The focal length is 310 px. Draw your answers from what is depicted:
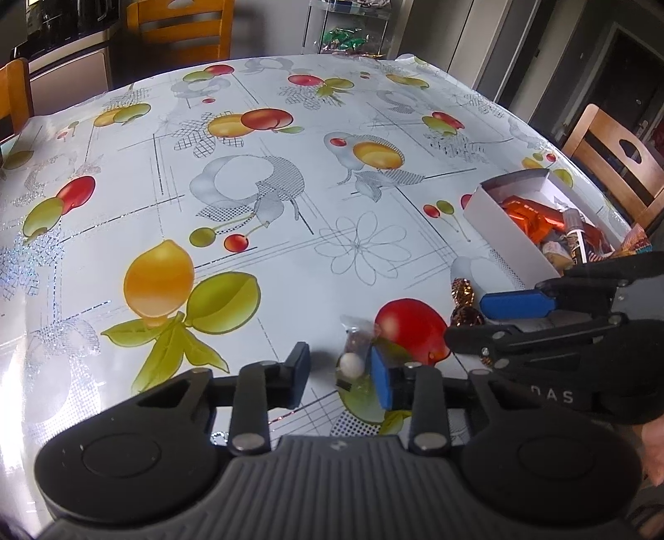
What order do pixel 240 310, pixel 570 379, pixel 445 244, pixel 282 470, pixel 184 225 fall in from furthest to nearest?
pixel 445 244, pixel 184 225, pixel 240 310, pixel 570 379, pixel 282 470

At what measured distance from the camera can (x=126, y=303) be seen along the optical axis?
0.550ft

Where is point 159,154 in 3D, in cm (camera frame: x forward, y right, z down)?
(25.7, -18.1, -12.5)

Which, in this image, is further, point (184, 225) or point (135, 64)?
point (135, 64)

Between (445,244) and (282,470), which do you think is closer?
(282,470)

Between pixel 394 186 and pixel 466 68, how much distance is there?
94.01 inches

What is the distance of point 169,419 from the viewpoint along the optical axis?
0.200 ft

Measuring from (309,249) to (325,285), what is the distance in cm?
3.2

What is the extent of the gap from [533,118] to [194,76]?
3467mm

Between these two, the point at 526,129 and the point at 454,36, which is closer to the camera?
the point at 526,129

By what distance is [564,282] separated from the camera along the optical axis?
154 millimetres

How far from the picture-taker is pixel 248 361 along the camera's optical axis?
0.166m

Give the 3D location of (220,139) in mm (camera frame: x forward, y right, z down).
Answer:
(284, -122, -145)

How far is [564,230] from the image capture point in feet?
0.829

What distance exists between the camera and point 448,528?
0.035 m

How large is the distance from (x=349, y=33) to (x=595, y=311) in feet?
4.910

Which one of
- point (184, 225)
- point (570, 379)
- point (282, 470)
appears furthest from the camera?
point (184, 225)

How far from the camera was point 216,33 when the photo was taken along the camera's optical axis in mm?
856

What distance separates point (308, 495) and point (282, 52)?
5.186 ft

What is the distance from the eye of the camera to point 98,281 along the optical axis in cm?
17.1

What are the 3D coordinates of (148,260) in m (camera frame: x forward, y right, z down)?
(0.189, -0.133, -0.012)

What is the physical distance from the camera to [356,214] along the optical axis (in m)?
0.250

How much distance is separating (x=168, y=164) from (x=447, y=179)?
0.289 metres
